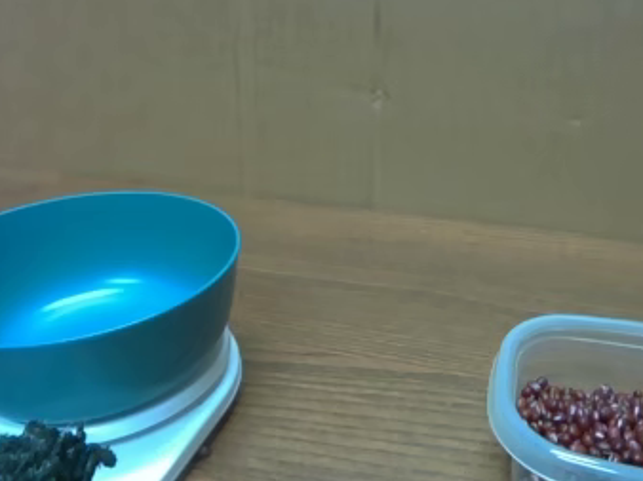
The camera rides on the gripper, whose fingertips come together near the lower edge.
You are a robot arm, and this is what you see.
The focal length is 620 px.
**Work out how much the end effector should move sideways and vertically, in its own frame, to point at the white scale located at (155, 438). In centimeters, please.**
Left 12.3 cm, then down 15.5 cm.

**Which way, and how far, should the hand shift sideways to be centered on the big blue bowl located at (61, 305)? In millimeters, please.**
Left 211 mm.

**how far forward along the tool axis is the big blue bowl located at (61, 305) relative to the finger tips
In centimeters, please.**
26.1 cm.

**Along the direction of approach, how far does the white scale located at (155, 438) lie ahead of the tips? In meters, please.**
0.171 m.

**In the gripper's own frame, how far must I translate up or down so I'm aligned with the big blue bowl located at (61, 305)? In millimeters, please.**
Down 130 mm.

